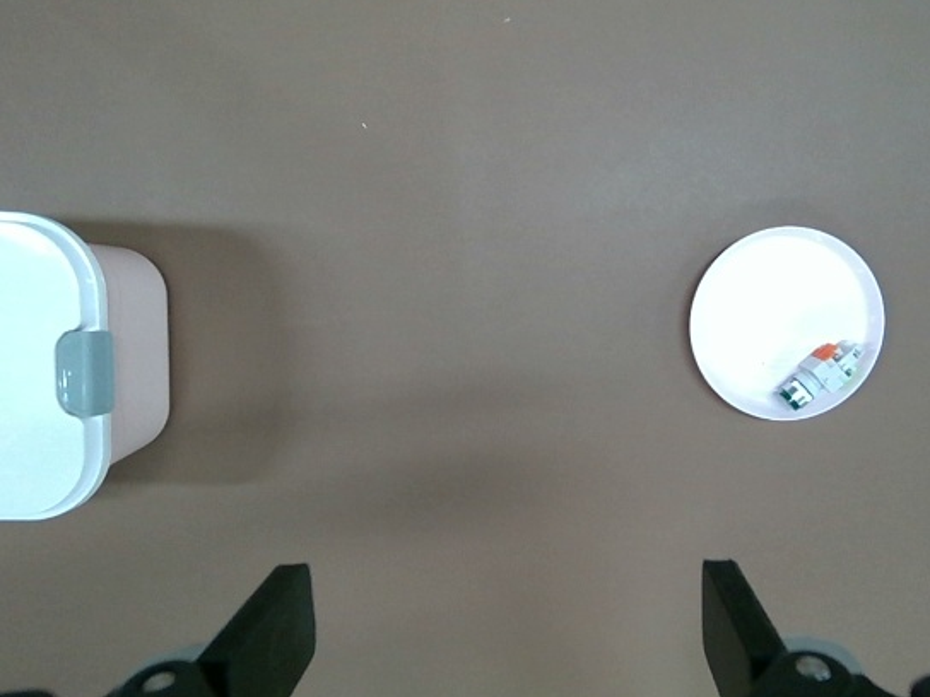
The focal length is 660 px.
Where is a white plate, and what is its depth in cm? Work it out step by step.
Position in the image: (759, 316)
Endpoints: (689, 323), (884, 323)
Span in pixels = 884 - 689 = 195 px
Actual span ~ 18.7 cm
Depth = focal length * actual span / span in pixels = 660 * 18.7 / 195 = 63.3 cm
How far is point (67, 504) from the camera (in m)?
0.509
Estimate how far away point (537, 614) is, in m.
0.675
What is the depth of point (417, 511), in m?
0.665
